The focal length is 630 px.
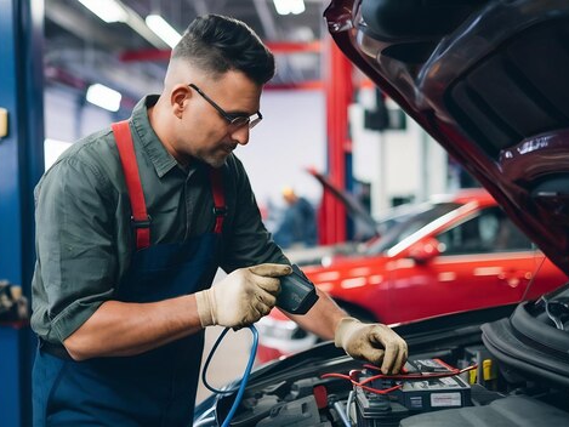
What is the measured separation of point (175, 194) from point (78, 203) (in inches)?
10.9

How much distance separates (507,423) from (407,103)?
0.90m

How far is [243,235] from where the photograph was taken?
1.83m

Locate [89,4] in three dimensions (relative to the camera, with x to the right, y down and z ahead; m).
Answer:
(-2.69, -2.88, 8.54)

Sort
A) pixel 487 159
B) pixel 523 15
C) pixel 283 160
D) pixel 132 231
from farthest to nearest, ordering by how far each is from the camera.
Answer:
pixel 283 160
pixel 487 159
pixel 132 231
pixel 523 15

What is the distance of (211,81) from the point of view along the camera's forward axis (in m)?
1.54

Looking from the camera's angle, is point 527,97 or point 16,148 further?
point 16,148

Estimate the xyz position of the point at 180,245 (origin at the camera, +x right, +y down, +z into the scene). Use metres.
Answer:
(-0.26, 0.08, 1.57)

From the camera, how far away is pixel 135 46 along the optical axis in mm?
14340

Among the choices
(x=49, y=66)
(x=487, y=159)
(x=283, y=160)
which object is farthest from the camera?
(x=283, y=160)

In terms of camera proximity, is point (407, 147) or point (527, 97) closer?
point (527, 97)

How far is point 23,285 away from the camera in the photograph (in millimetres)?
2360

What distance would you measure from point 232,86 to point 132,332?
64 centimetres

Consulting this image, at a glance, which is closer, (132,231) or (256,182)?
(132,231)

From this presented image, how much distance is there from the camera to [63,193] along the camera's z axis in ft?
4.56

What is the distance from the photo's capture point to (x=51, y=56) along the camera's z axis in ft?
43.1

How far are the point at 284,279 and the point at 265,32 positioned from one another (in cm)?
1343

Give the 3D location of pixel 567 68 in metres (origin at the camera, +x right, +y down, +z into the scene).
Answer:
(0.57, -0.29, 1.28)

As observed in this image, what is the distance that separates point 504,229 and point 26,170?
10.1 ft

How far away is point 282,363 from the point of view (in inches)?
79.4

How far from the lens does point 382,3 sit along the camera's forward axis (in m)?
1.31

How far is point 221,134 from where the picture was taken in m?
1.57

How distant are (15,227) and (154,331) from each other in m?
1.25
